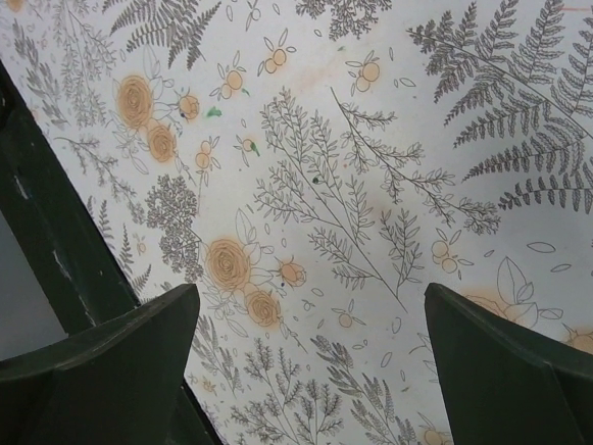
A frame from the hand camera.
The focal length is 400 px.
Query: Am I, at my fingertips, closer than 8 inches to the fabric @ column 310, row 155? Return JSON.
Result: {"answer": true}
